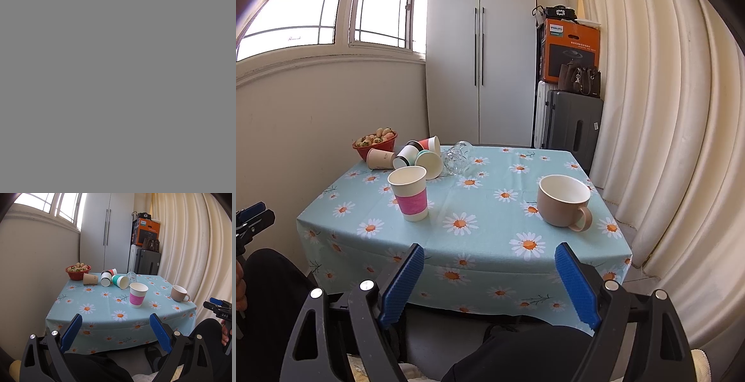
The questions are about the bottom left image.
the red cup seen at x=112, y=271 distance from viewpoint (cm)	58.7
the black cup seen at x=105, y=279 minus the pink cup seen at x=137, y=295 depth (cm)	16.1
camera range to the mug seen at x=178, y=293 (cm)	40.2
